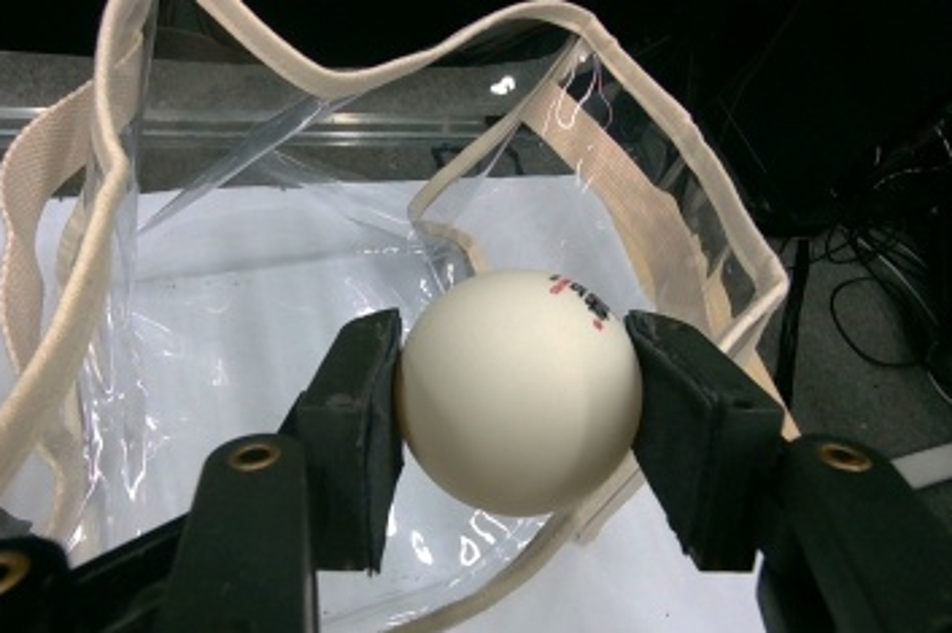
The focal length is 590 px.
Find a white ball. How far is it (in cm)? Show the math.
Location: (516, 391)
Endpoints: (519, 270), (519, 515)
Size in the image = 515 - 270 = 245 px
Physical size ≈ 3.8 cm
Depth = focal length · physical size / size in the image = 590 · 3.8 / 245 = 9.2 cm
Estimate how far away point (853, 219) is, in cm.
153.3
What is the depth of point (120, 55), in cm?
19.4
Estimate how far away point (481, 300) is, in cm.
9.1
